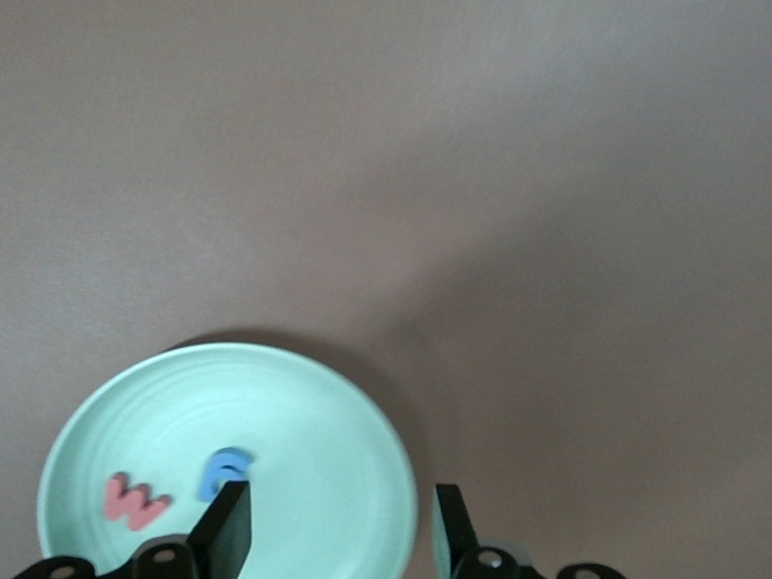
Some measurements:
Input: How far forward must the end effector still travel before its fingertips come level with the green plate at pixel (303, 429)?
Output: About 0.137 meters
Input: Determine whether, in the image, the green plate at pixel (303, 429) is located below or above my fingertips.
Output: Above
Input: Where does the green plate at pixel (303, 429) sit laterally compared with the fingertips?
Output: Left: 0.031 meters
